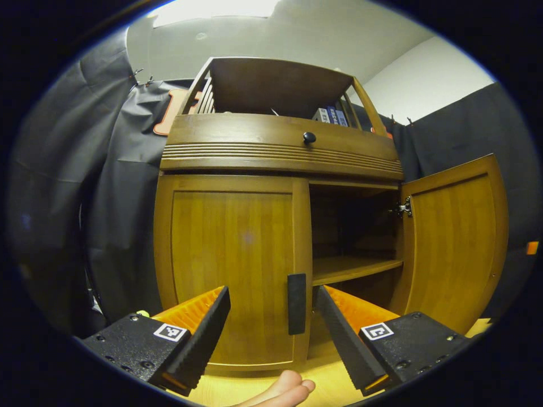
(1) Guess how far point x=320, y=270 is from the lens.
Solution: Estimated at 37.6 centimetres.
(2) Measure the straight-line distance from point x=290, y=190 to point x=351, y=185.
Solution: approx 13.8 centimetres
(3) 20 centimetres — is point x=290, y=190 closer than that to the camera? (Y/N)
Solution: N.
